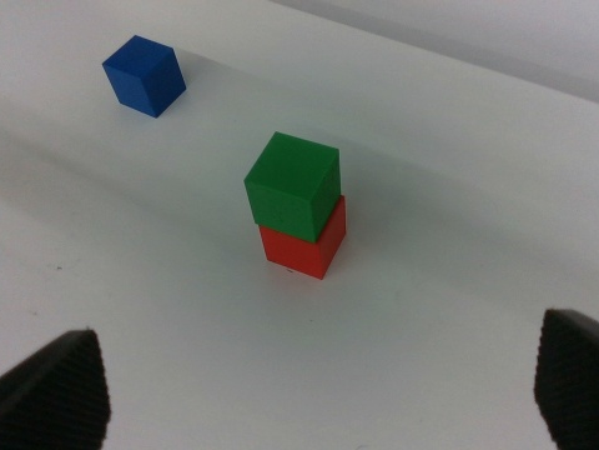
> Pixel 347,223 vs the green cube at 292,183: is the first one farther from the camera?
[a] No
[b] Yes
b
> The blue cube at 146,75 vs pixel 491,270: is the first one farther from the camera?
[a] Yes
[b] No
a
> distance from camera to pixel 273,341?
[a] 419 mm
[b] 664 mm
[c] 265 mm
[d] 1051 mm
a
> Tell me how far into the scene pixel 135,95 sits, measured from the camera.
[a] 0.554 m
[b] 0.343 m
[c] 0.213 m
a
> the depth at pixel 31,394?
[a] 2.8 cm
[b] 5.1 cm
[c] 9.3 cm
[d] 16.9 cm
c
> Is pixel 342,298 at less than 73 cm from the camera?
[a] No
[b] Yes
b
